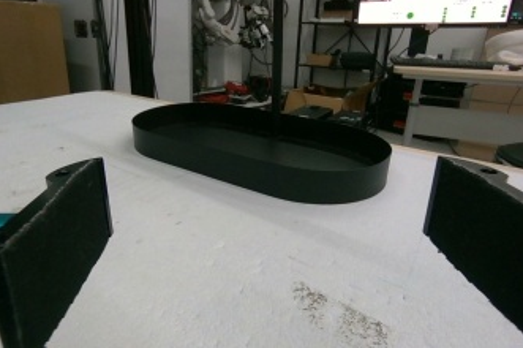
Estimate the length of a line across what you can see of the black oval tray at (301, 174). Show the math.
Physical size ≈ 25.8 cm
Edge pixels: (133, 130), (386, 174)
Apparent size = √((386 − 133)² + (174 − 130)²) = 257 px
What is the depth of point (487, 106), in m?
1.93
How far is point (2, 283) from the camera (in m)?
0.05
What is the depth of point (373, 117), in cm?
274.1
